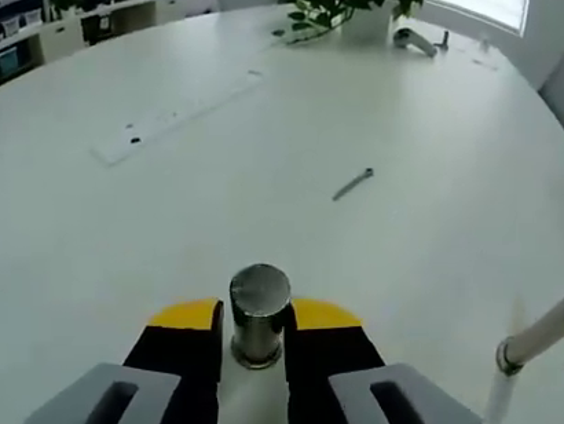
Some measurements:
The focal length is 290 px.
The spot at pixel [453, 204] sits 22.1 centimeters from the camera.
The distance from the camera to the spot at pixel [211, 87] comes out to 35.3 centimeters.
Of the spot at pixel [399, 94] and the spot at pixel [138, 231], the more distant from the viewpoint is the spot at pixel [399, 94].
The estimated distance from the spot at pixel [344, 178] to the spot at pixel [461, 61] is 74.7 centimeters.
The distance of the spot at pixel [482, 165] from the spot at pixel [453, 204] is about 9.9 centimeters.
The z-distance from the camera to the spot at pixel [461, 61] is 64.9 centimeters.
